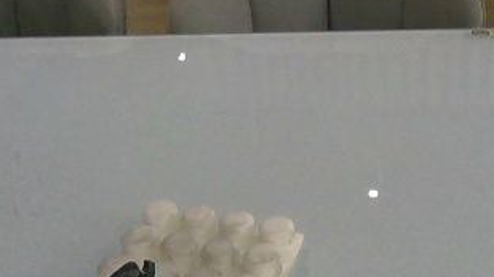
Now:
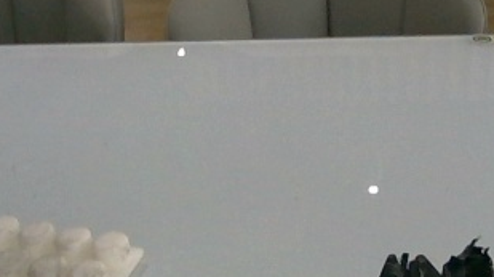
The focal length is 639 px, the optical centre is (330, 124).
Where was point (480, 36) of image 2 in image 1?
[479, 29]
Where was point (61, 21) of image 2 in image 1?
[64, 17]
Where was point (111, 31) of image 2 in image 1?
[113, 25]
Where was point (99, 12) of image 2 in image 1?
[102, 6]
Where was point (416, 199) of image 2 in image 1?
[416, 184]
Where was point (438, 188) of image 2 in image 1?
[438, 173]
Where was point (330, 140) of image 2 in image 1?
[330, 128]
